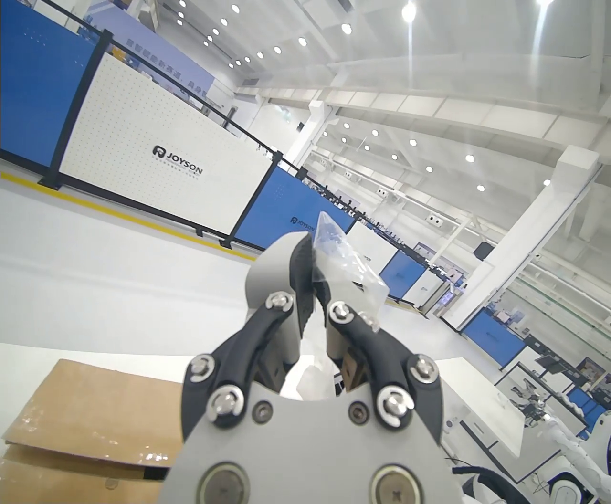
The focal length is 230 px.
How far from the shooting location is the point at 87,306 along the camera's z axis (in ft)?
3.466

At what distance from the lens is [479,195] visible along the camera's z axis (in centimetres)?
719.5

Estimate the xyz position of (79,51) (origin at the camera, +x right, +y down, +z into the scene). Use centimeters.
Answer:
(-149.5, -128.6, 127.8)

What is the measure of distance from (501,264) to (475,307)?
4.432 feet

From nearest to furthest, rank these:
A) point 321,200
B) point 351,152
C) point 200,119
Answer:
1. point 200,119
2. point 321,200
3. point 351,152

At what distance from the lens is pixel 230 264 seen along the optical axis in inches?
88.43

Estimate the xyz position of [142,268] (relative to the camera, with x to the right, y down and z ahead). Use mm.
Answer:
(-1138, 114, 1498)

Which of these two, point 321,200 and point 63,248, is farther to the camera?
point 321,200

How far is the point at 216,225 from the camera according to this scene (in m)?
2.378

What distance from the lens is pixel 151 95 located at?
158.8 cm

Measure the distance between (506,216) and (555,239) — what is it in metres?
1.468

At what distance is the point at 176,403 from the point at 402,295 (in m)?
5.313

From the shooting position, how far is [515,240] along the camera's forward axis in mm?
5845

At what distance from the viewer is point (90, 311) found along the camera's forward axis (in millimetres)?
1052

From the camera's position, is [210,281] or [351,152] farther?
[351,152]

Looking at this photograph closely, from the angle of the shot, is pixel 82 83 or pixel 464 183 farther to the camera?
pixel 464 183

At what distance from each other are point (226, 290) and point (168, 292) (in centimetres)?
47.5

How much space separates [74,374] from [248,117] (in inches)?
353.87

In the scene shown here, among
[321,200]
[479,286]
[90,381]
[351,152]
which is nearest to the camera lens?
[90,381]

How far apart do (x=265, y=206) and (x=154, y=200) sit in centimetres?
103.7

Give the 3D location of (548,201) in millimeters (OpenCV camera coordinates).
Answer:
(6060, -1289, 5413)

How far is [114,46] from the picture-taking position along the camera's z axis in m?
1.397

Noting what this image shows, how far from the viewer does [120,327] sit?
107.9cm
